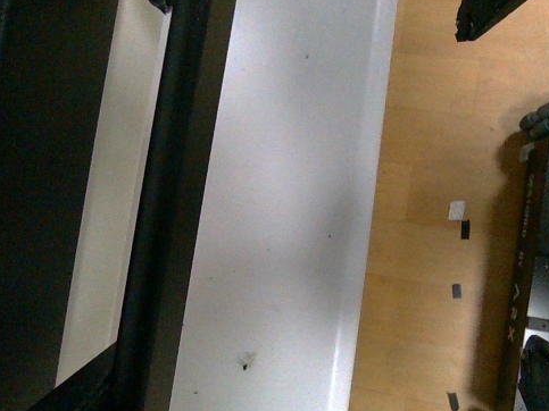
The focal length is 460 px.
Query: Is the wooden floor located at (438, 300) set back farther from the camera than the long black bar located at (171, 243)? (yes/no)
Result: Yes
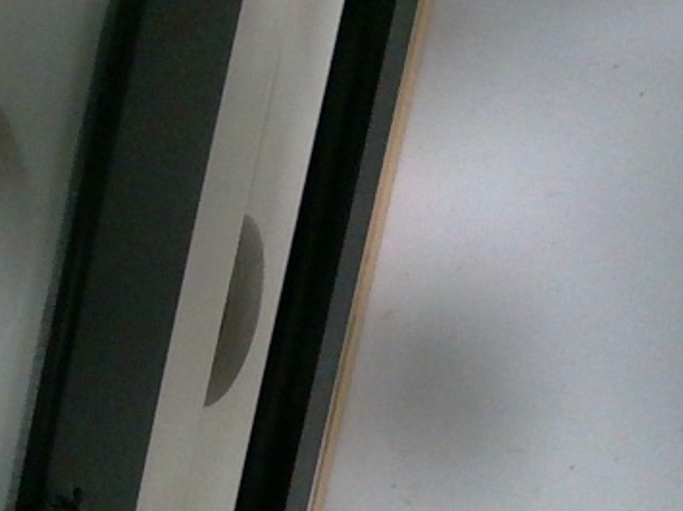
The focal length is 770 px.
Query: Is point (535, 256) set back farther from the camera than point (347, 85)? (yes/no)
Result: Yes
